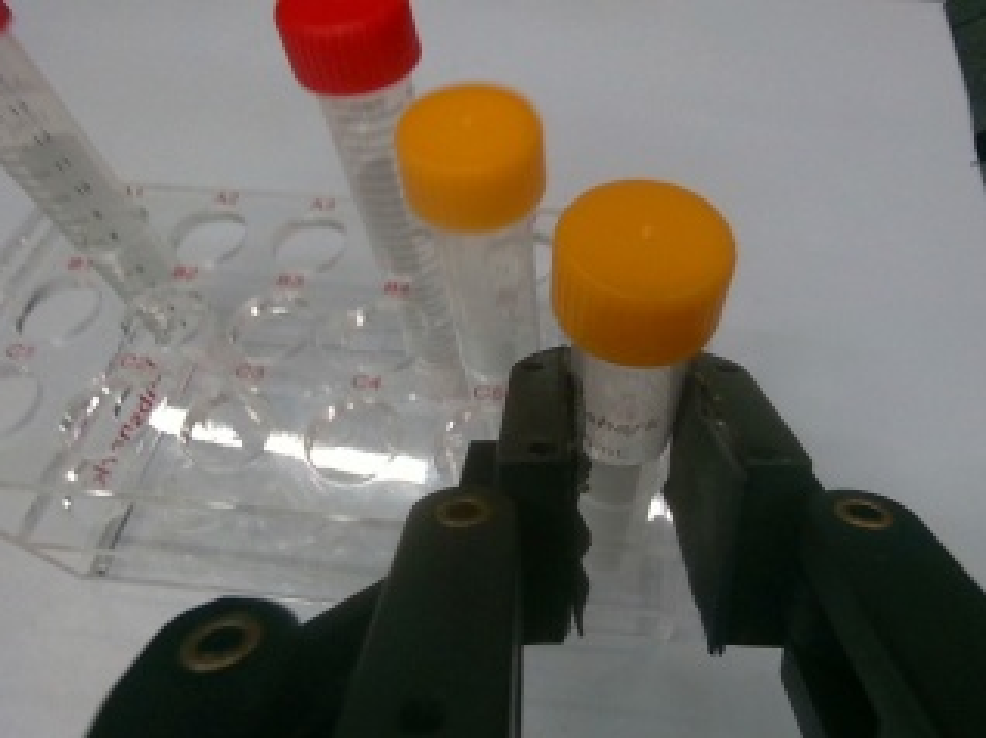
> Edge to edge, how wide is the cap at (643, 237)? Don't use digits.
sixteen millimetres
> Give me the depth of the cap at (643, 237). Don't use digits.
sixty-one millimetres
